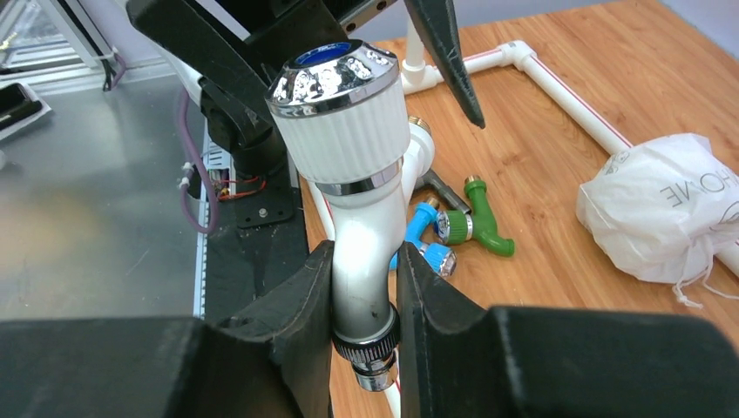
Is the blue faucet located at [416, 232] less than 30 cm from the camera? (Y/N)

N.

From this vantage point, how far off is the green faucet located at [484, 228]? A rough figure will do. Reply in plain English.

Depth: 42 cm.

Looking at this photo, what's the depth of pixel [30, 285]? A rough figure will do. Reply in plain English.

The depth is 43 cm.

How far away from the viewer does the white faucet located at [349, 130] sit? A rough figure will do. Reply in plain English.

About 9 cm.

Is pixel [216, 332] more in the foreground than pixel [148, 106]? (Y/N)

Y.

